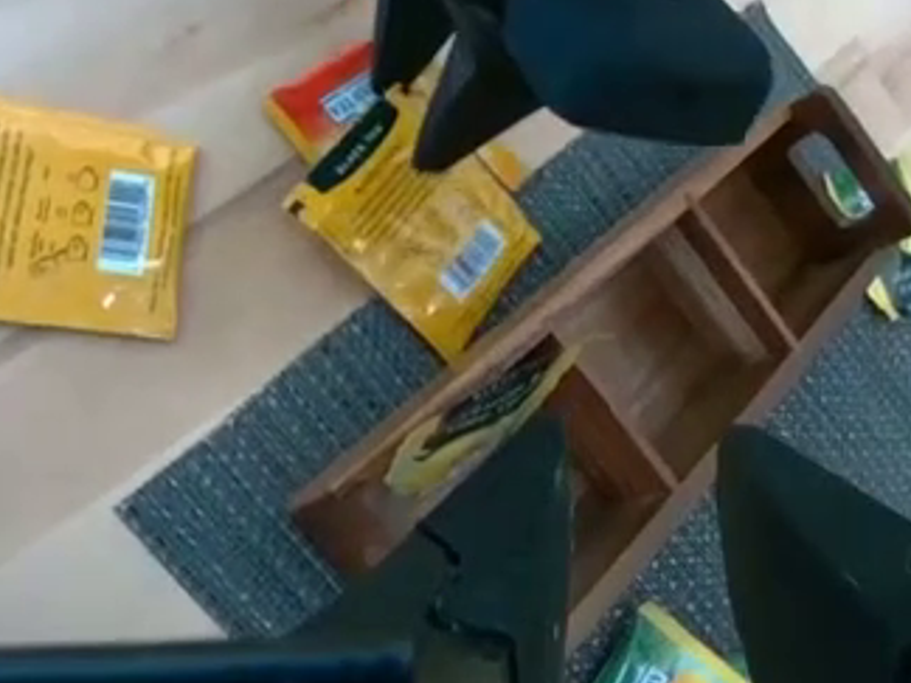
### Can you tell me if the wooden tray at (x=707, y=296) is right or left of the yellow sachet at (x=32, y=217) in this shot?
Right.

### Would a 20 centimetres forward shift leave the gripper's fingertips beyond the yellow sachet at (x=32, y=217)? Write 1 for yes and 0 for no.
1

